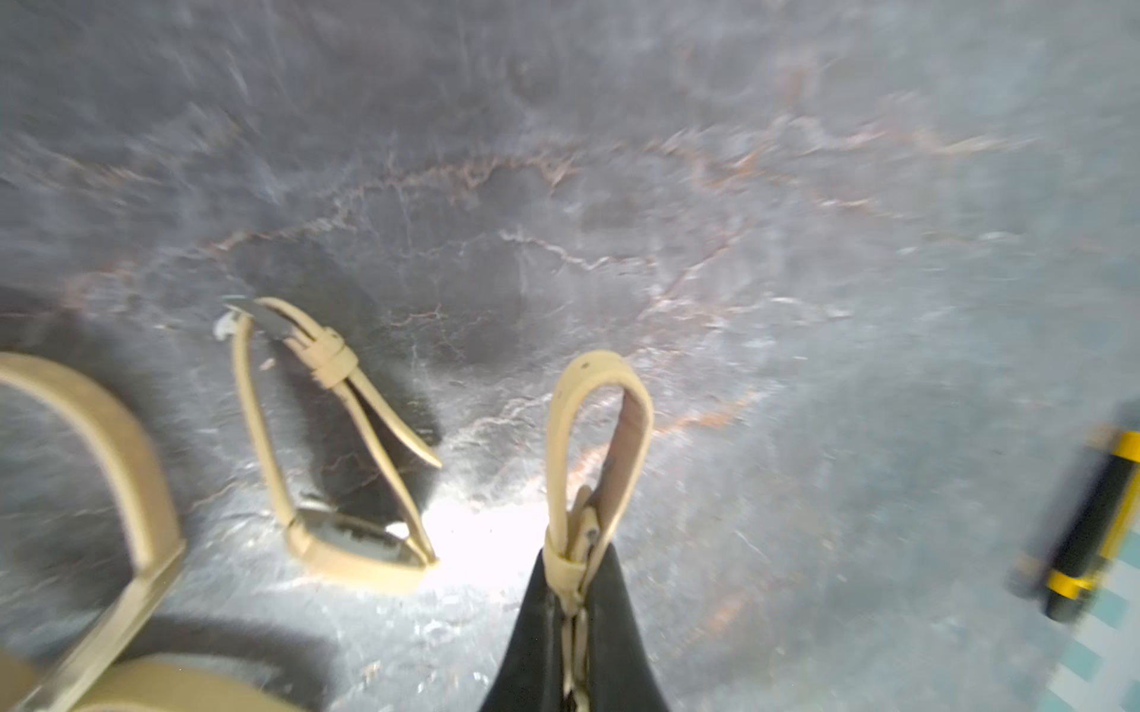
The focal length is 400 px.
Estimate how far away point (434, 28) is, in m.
0.101
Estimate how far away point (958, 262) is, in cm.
18.8
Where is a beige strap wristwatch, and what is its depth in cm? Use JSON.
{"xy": [579, 532], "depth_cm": 7.9}
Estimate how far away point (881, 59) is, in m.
0.147
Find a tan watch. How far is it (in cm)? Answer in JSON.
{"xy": [346, 550], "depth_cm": 9.2}
